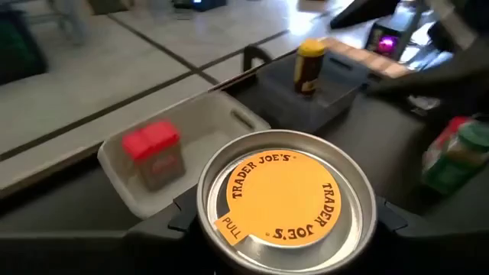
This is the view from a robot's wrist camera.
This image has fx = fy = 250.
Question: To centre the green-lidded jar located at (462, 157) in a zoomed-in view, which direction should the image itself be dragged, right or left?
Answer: left

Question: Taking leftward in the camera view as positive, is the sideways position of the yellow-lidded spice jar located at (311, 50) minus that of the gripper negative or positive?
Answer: negative

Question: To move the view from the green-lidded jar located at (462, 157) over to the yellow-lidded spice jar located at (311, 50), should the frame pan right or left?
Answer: left

